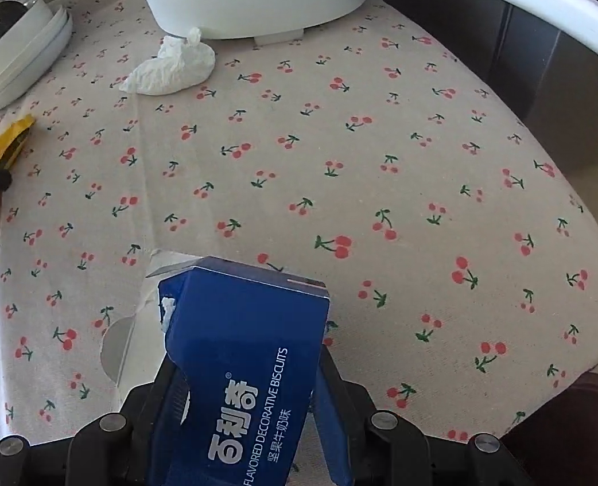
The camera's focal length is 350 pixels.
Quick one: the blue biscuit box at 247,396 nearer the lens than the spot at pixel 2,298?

Yes.

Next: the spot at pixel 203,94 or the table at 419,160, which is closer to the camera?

table at 419,160

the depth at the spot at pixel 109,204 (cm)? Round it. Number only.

20

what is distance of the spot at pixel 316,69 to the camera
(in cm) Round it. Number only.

24

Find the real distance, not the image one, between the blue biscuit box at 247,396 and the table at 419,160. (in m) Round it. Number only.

0.16

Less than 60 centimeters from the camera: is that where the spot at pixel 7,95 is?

Yes.

